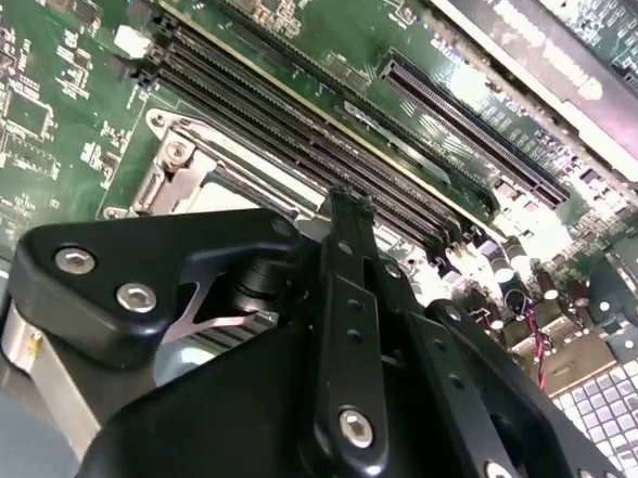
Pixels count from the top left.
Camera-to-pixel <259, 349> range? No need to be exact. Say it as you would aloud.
Seventy-seven millimetres.

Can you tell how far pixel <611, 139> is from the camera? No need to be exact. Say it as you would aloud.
Ninety millimetres.

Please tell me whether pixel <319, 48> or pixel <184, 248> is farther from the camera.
Pixel <319, 48>.

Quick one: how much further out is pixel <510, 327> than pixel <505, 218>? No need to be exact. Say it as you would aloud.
Fifty-seven millimetres.

